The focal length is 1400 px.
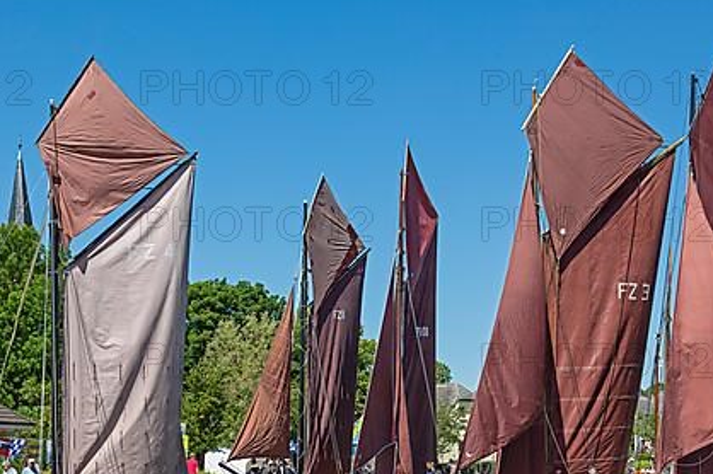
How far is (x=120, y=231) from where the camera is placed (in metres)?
31.6

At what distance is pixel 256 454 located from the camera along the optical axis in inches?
1595

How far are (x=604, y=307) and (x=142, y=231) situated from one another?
10.4m

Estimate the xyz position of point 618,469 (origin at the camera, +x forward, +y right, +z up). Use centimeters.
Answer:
(2966, 551, -490)

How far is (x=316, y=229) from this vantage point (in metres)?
44.6

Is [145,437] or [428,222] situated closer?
[145,437]

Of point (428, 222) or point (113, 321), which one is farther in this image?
point (428, 222)

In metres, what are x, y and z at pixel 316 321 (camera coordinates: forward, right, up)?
(43.81, -1.25, -2.64)

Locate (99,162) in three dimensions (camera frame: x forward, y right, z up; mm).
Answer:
(32580, -5979, 1730)

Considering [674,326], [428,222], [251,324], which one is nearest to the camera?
[674,326]

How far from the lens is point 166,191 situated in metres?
32.3

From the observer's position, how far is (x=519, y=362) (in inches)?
1130

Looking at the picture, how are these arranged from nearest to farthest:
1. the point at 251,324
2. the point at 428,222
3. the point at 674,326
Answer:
the point at 674,326
the point at 428,222
the point at 251,324

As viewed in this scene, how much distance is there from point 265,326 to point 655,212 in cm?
4125

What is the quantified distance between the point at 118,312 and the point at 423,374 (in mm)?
13622

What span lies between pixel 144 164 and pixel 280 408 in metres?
10.9

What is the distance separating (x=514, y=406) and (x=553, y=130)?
6.65 metres

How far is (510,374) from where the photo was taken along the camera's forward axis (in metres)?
28.6

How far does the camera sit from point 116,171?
3253cm

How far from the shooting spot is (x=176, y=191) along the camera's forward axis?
32.5m

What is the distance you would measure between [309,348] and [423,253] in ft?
15.2

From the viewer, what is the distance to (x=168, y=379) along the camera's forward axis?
31.3m

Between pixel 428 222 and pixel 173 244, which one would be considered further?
pixel 428 222
